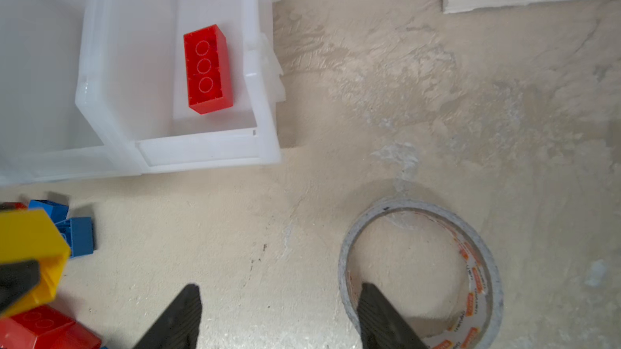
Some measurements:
Along the horizontal axis, does the gripper sit right of the red lego seen at (206, 52)?
1: No
2: Yes
2
In the frame, which way do you look from the red lego seen at (206, 52) to find the tape roll seen at (462, 343): down or up?
1: up
2: down
2
Tell me: which way should the gripper move sideways to line up with the tape roll seen at (462, 343), left or right?
1: left
2: right
2
Does pushing the gripper 5 cm ahead make its fingertips overshoot the tape roll seen at (462, 343)?
1: Yes
2: No
1
The tape roll seen at (462, 343) is fixed. To meet it, should the red lego seen at (206, 52) go farther from the camera or closer to the camera? Choose one of those two.
1: farther
2: closer
2
